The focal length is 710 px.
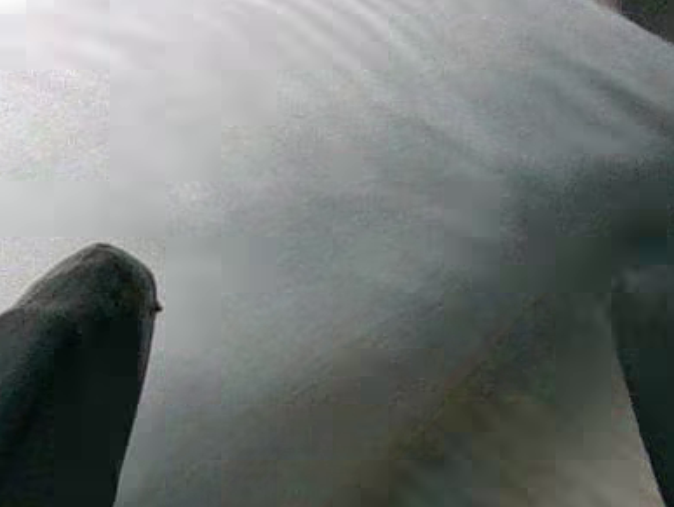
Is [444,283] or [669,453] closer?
[669,453]

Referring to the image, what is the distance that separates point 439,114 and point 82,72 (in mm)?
142

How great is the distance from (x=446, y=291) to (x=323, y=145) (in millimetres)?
70

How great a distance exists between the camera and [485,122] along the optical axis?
0.998 feet

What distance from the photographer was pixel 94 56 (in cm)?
27.2

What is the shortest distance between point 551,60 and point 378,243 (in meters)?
0.170

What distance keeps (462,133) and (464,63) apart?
0.157 ft

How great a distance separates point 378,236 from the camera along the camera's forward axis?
9.78 inches

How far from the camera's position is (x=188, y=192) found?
0.228 metres

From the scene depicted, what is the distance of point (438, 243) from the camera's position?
0.859 ft

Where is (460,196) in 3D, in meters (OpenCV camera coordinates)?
(0.049, -0.023, 0.277)

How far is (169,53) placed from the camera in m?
0.279

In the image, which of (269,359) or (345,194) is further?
(345,194)

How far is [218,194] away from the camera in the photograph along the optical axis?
9.09 inches

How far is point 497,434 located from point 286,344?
18.3 cm

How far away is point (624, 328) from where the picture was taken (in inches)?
3.95

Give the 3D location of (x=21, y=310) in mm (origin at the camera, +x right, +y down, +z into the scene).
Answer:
(-34, 6, 76)

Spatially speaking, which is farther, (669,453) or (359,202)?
(359,202)

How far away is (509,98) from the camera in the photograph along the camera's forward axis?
32.1 cm

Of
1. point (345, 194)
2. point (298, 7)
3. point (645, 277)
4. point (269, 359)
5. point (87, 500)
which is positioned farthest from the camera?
point (298, 7)

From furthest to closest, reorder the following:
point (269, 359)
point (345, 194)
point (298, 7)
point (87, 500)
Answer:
1. point (298, 7)
2. point (345, 194)
3. point (269, 359)
4. point (87, 500)

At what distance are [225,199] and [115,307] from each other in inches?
5.81

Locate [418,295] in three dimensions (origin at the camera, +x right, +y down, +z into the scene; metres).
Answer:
(0.029, 0.015, 0.249)
